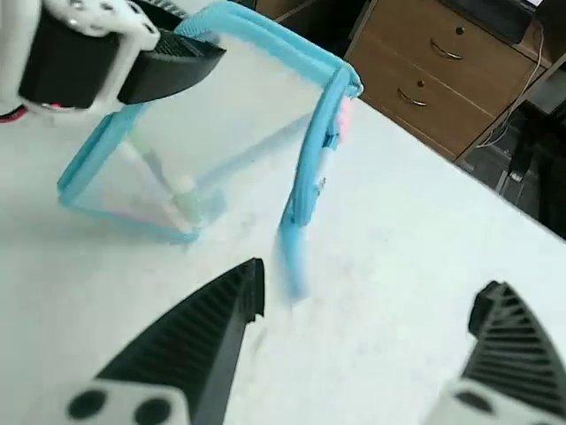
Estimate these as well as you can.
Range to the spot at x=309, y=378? 396 millimeters or so.
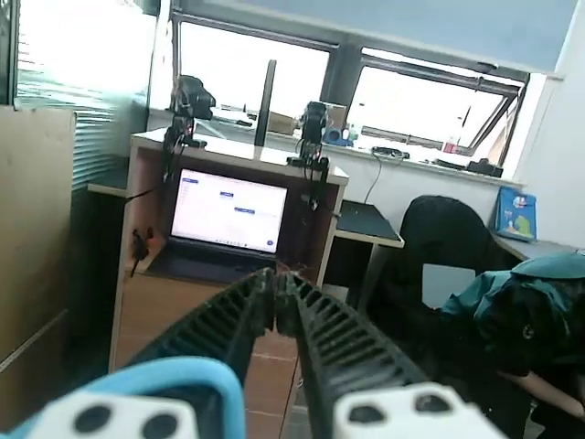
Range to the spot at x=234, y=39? 2219 millimeters or so.
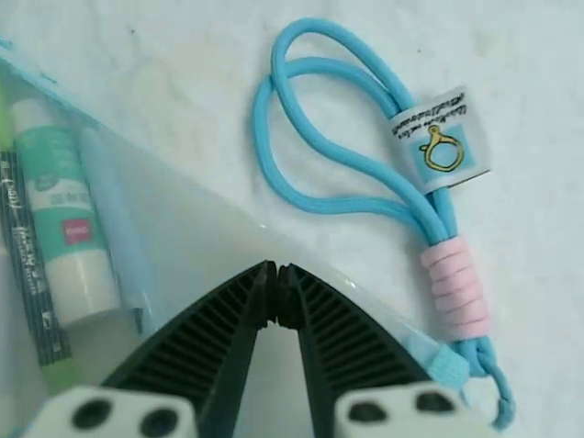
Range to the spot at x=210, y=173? 204 millimeters or so.
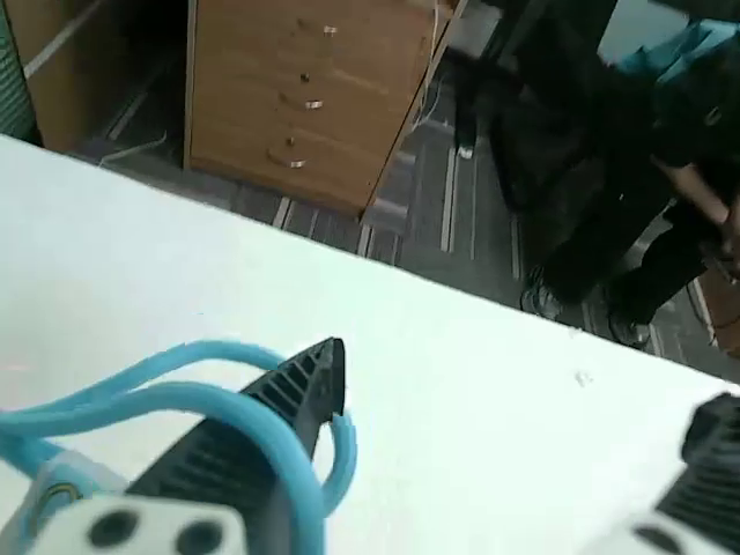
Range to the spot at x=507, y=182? 2309 millimeters or so.
